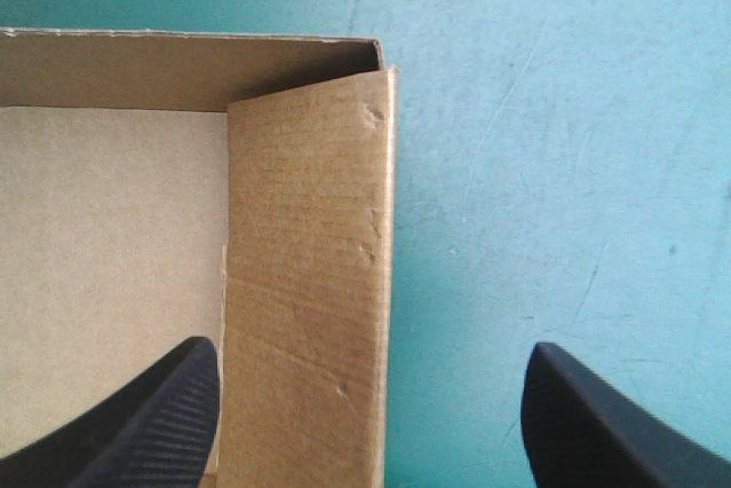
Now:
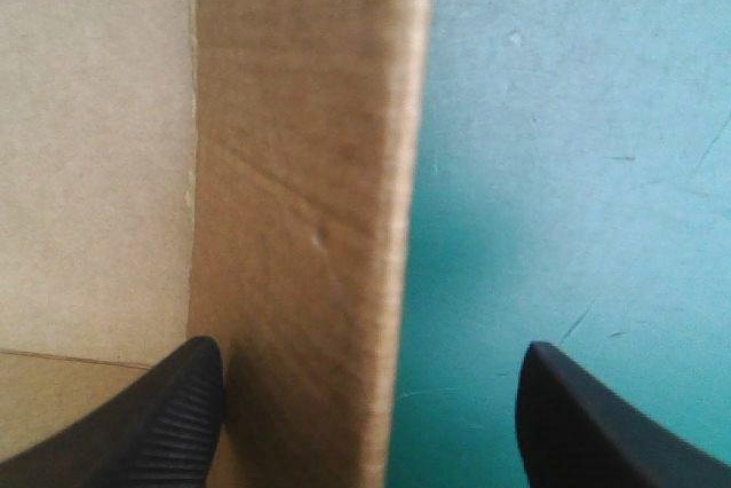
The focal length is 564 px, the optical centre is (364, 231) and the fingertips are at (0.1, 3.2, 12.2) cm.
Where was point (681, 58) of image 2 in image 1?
[552, 257]
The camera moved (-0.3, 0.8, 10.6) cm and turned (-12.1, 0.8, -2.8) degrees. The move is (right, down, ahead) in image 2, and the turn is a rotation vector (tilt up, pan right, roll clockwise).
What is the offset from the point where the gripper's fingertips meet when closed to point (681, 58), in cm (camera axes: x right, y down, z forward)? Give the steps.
Match in image 1: (552, 257)
Lens distortion: small
Corrected for the turn = (552, 257) rotated by (12.1, -0.8, 2.8) degrees = (547, 146)
Disparity in x = 547 − 681 = -134 px
Pixels from centre = 547 − 364 = 183 px
Depth = (focal length × move right − pixels from centre × move ahead) / disparity = (564 × (-0.3) − 183 × 10.6) / (-134) = (-169.2 − 1939.8) / (-134) = -2109 / (-134) = 15.7 cm
Right of the camera ≈ 8.7 cm
Down from the camera ≈ -4.7 cm
Offset = (right, down, depth) − fingertips = (8.7, -4.7, 15.7) − (0.1, 3.2, 12.2) = (8.6, -7.9, 3.5) cm
Is that point where the fingertips would close? no
